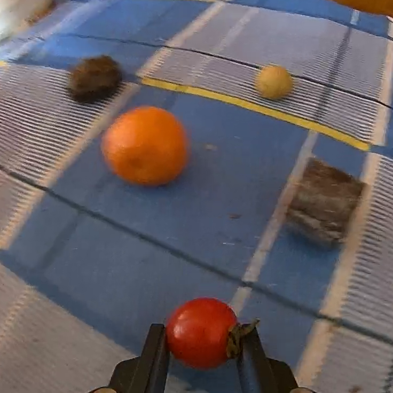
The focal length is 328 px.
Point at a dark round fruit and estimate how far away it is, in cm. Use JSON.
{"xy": [94, 77], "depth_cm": 19.4}
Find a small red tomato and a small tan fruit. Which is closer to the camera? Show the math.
Small red tomato: pixel (201, 333), depth ≈ 10.4 cm
Small tan fruit: pixel (273, 81), depth ≈ 18.3 cm
Compare the depths: 10.4 < 18.3
Closer to the camera: small red tomato
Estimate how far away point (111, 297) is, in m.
0.145
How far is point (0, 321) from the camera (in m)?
0.142
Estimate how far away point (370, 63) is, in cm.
20.5
